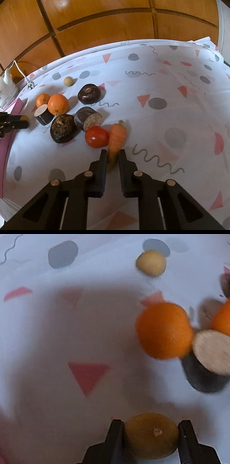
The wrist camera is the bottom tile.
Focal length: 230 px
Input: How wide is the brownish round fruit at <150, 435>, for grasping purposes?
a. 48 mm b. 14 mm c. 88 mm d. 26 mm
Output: d
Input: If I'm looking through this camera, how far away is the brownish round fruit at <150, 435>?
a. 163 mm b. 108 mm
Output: b
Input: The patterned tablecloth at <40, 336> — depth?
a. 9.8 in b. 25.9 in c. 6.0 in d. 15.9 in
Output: c
